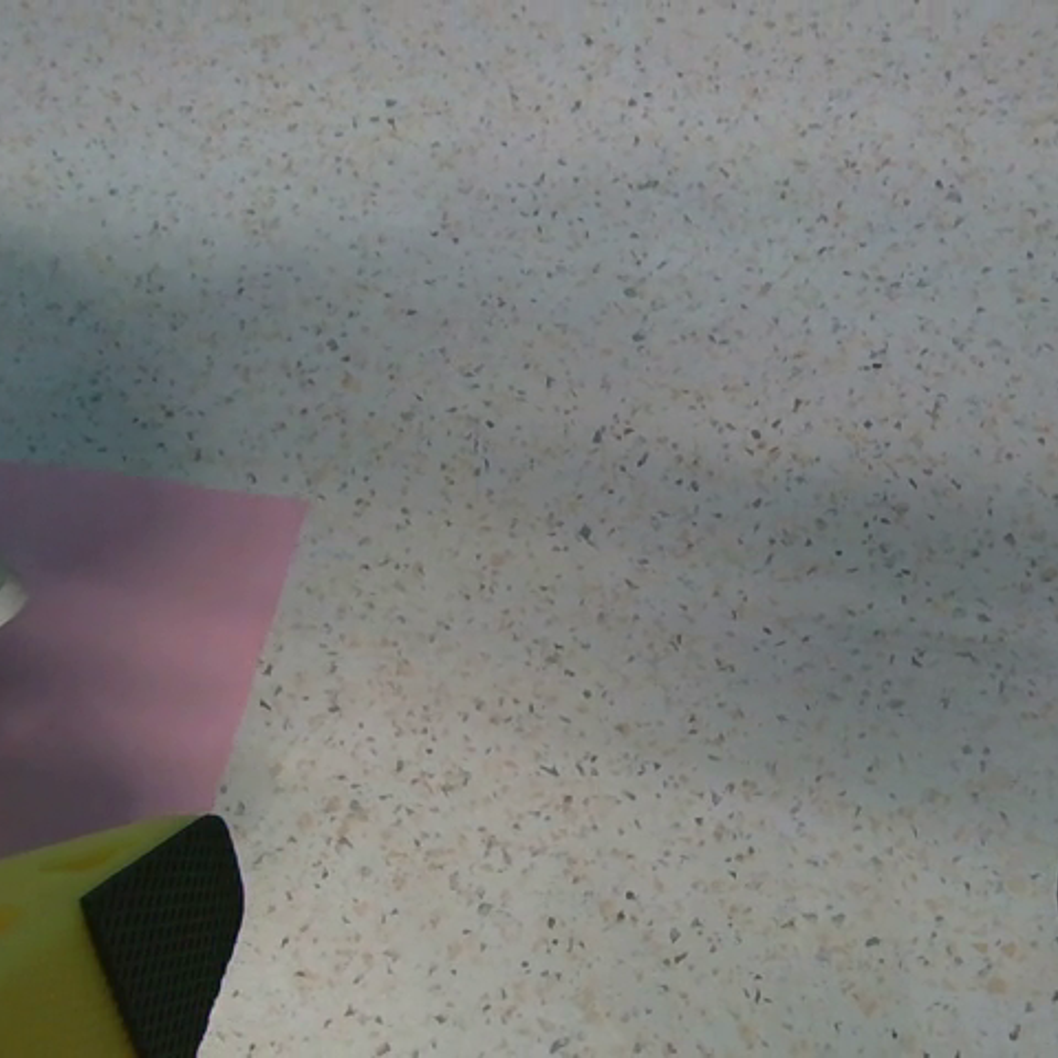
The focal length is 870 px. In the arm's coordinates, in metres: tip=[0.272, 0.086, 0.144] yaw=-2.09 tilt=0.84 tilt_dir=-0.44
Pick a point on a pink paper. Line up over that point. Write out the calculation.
Pink paper: pixel (89, 717)
Going straight down, the gripper lands at: (700, 872)
Offset right in the picture ≈ -0.177 m
Offset up in the picture ≈ 0.043 m
Picture right, in the arm's axes = (cos(yaw), sin(yaw)) = (cos(-2.09), sin(-2.09)) = (-0.496, -0.868)
Picture up, in the arm's axes = (-sin(yaw), cos(yaw)) = (0.868, -0.496)
Move = offset right * picture right + offset up * picture up = -0.177 * (-0.496, -0.868) + 0.043 * (0.868, -0.496) = (0.125, 0.132) m
Goal = tip + move = (0.272, 0.086) + (0.125, 0.132) = (0.397, 0.218) m
Length of the move = sqrt(0.125^2 + 0.132^2) = 0.182 m
Lined up to begin with (within 0.02 m)? 0.182 >= 0.02, so no
